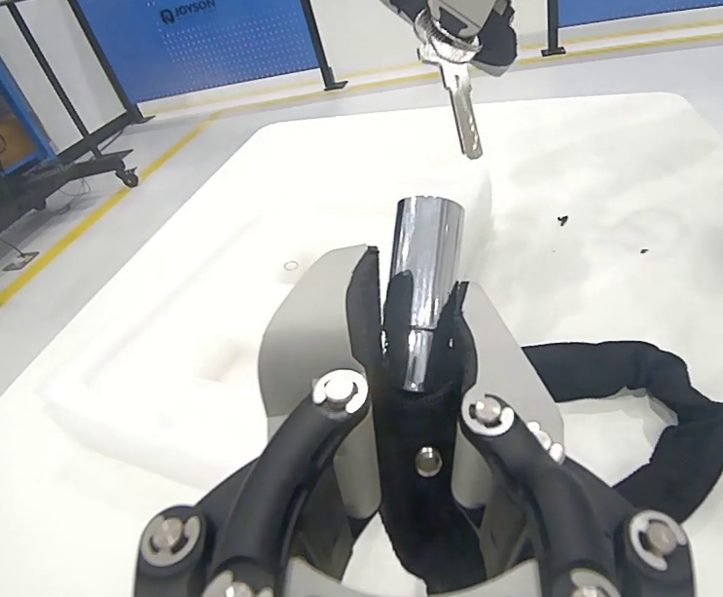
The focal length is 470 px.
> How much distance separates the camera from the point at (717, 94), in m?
1.8 metres.
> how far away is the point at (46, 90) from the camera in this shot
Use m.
3.0 metres.
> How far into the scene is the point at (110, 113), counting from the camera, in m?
3.5 metres.
